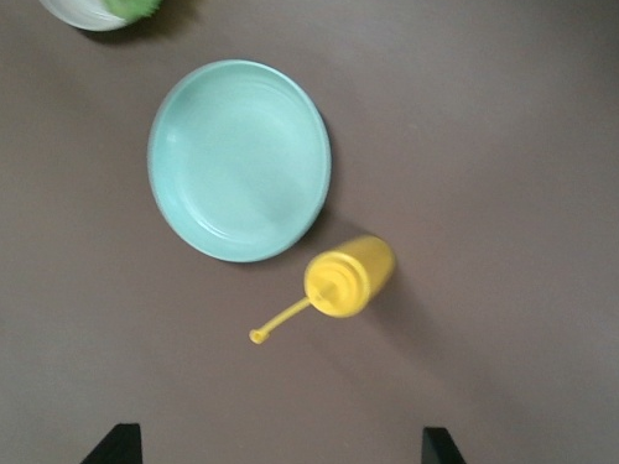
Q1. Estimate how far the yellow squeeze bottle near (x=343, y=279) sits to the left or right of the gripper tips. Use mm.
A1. right 31mm

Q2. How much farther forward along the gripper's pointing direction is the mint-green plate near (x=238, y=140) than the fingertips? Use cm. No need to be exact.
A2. 35cm

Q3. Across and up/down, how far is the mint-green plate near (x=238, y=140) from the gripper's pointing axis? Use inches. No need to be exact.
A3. left 3in, up 6in

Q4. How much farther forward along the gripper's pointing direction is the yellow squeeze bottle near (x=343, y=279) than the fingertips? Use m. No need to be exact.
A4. 0.18m

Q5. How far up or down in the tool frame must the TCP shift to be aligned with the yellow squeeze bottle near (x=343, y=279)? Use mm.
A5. up 27mm

